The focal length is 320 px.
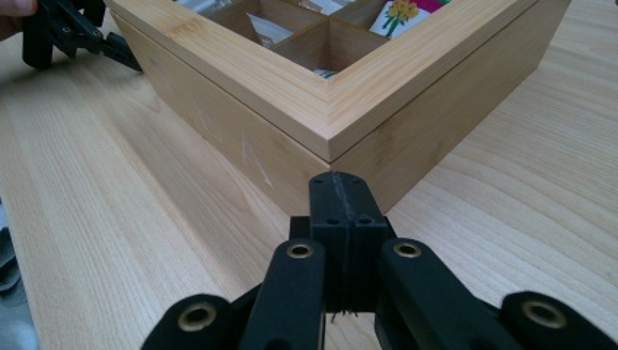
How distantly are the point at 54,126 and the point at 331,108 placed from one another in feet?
0.926

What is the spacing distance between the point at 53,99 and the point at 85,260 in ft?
0.666

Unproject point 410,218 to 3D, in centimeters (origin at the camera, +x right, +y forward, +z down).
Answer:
(5.8, 17.9, 2.4)

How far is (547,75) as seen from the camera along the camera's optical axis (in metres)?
0.243

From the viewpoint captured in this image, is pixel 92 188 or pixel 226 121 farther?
pixel 92 188

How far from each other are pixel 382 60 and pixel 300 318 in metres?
0.107

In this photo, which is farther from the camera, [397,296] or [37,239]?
[37,239]

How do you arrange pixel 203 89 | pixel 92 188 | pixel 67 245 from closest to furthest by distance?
1. pixel 203 89
2. pixel 67 245
3. pixel 92 188

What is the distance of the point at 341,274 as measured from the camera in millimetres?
79

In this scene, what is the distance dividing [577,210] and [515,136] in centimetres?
6.0

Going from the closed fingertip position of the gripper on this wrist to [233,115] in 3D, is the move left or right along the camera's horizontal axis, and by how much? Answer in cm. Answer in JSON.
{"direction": "left", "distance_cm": 4.6}

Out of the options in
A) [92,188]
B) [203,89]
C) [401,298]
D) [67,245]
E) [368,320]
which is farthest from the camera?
[92,188]

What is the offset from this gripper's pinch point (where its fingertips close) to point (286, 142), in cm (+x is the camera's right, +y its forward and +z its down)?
(-1.8, 1.5, -2.2)

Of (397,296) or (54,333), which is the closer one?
(397,296)

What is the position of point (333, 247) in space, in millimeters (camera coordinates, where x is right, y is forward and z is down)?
(6, 77, 17)

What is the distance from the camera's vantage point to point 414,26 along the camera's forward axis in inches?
5.51

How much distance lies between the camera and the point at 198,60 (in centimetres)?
14.8

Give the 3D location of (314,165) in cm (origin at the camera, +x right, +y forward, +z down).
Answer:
(0.2, 11.5, -0.4)

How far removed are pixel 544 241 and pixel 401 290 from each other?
0.145 metres

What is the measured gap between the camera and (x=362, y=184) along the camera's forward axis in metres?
0.097

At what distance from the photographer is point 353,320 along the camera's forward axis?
14.6 cm

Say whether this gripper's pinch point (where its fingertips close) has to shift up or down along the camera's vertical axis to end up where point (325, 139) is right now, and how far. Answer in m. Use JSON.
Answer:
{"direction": "up", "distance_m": 0.020}

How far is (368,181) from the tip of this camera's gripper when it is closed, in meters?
0.035

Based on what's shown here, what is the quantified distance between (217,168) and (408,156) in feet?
0.421

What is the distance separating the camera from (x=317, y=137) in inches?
4.18

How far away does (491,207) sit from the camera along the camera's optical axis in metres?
0.177

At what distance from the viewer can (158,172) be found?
0.223 meters
